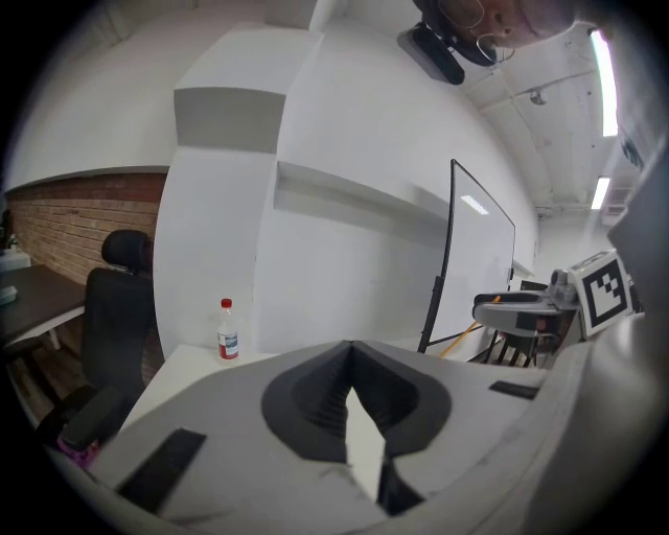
The camera sees pixel (385,223) at a depth of 90.9 cm.
Pixel (291,207) sits 70.8 cm from the camera.
The estimated depth of the small bottle at (228,329) from the camera is 43.2 cm.
The distance between the lens and pixel (243,234) is 48.5 cm.
The distance between the lens and pixel (225,271) is 47.0 cm.
Between pixel (371,317) and pixel (343,128), the one that lies farther from the camera is pixel (371,317).
